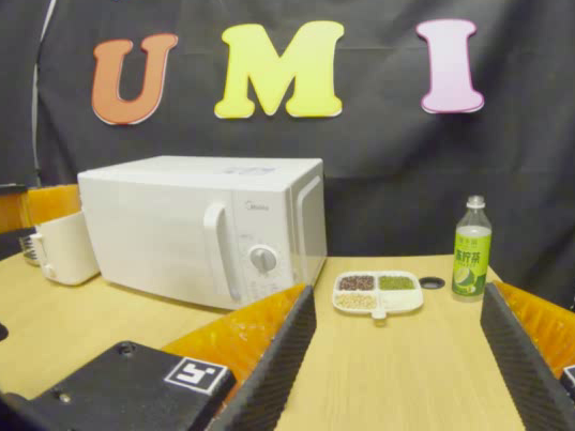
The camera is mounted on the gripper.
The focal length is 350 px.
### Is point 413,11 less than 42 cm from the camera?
no

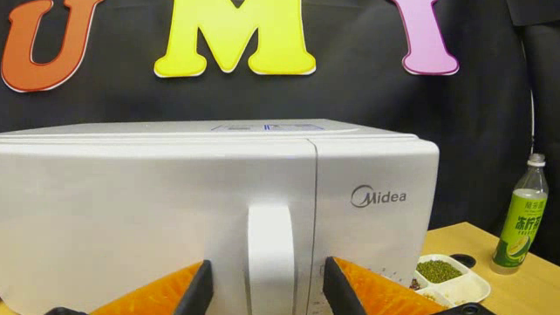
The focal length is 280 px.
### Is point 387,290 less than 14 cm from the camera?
yes

